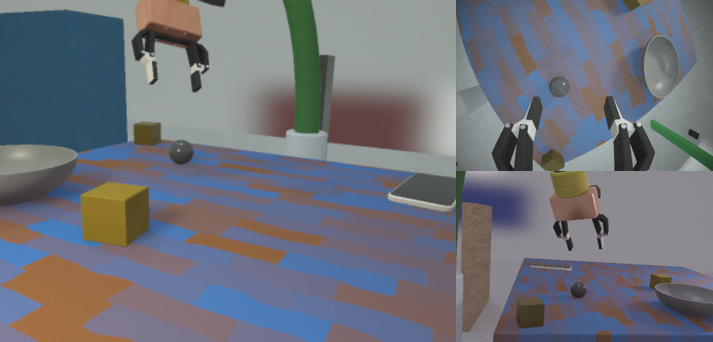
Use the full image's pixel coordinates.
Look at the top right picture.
<question>right of the claw: the ball?
A) No
B) Yes</question>
<answer>A) No</answer>
<question>What forward advance puts the fingertips level with the bowl?
A) 17cm
B) 9cm</question>
<answer>A) 17cm</answer>
<question>Let me know the depth of the ball.
A) 13cm
B) 49cm
C) 32cm
D) 20cm</question>
<answer>D) 20cm</answer>
<question>Give the lateral move that would center the gripper on the bowl.
A) right: 25cm
B) left: 25cm</question>
<answer>A) right: 25cm</answer>
